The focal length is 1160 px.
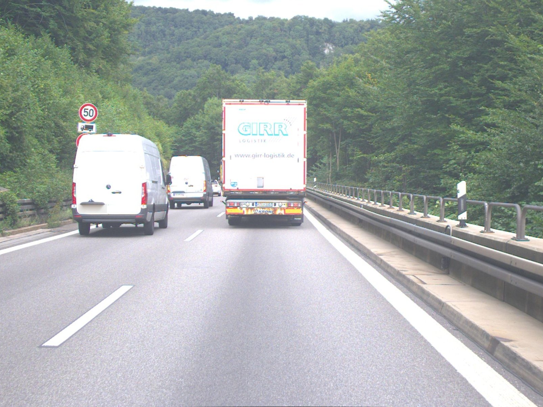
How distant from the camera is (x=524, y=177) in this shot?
40042 mm

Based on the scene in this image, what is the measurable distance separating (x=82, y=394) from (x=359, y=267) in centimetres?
1244

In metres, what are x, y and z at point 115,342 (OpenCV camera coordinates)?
(-1.50, 1.32, 11.15)

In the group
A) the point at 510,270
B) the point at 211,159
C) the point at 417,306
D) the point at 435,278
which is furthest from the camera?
the point at 211,159

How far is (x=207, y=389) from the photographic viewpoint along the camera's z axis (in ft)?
28.1

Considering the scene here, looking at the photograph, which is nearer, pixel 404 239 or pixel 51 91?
pixel 404 239

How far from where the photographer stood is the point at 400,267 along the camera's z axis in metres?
18.9

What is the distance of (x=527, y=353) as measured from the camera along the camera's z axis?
9.49 m

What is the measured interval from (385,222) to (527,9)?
28.7 meters

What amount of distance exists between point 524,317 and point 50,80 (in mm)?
34831

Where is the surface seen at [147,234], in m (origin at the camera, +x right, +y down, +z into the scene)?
(-3.05, 0.76, 28.60)

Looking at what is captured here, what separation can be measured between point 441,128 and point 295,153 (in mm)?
34176

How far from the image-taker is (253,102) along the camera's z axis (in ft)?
113

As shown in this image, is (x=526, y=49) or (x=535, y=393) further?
(x=526, y=49)

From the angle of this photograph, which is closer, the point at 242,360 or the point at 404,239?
the point at 242,360

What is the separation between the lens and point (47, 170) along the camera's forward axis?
3708cm

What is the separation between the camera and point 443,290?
1478 cm

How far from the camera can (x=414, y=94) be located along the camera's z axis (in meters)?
67.5

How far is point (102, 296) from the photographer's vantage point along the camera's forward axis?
1515 centimetres

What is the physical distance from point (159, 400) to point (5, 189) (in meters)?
22.6

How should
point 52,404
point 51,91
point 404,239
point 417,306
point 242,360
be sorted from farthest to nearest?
1. point 51,91
2. point 404,239
3. point 417,306
4. point 242,360
5. point 52,404

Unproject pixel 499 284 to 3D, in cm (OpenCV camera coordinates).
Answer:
(280, 98, 1430)

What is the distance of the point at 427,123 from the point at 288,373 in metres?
50.1
